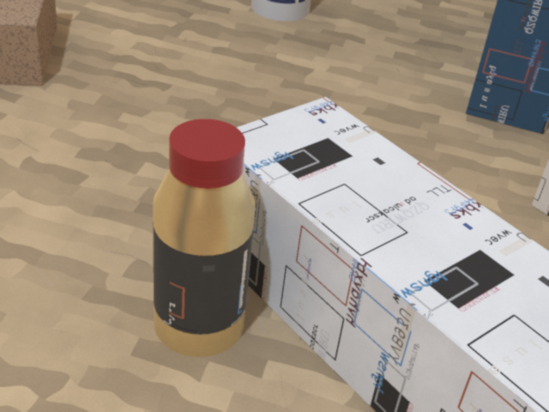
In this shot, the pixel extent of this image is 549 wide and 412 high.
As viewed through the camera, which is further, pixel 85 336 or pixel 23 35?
pixel 23 35

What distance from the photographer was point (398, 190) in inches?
14.04

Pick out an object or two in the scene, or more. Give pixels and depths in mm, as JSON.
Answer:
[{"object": "bottle", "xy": [202, 239], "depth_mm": 316}]

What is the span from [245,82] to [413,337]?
0.30 metres

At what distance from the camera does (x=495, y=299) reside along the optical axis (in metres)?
0.31

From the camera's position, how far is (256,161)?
1.194 ft

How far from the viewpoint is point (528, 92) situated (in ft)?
1.72

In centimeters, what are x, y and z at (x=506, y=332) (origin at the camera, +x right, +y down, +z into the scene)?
(8.6, 4.7, 29.3)

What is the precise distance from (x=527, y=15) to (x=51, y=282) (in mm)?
329

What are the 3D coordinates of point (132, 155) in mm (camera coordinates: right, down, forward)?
(-85, -30, 477)

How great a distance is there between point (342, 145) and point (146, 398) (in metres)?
0.15

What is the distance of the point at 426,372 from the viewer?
30.6 cm

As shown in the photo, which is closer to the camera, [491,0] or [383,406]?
[383,406]

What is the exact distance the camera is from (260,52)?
595 mm

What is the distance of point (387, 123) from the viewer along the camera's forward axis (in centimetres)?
53.3

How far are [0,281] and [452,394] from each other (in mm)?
221

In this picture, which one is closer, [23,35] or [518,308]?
[518,308]

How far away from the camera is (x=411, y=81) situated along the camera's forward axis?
0.58 metres
